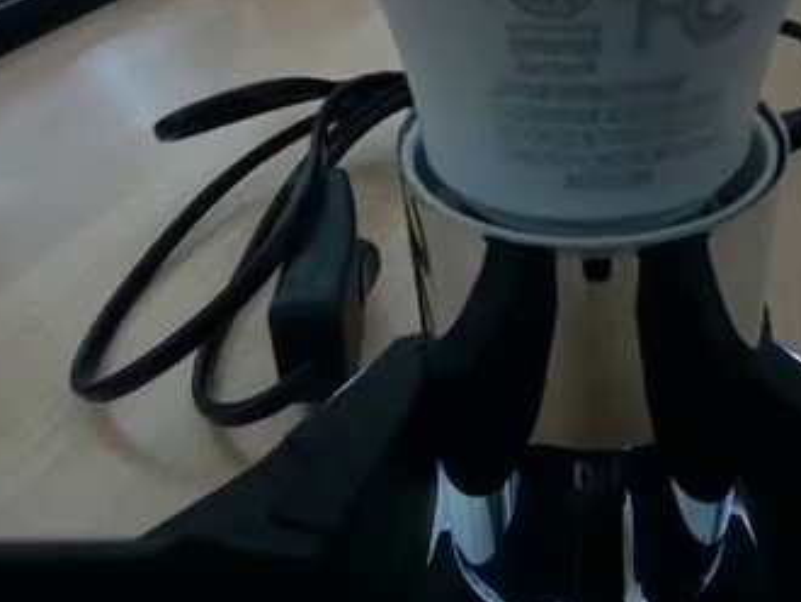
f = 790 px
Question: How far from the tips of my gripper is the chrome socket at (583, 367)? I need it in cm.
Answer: Roughly 2.9cm.

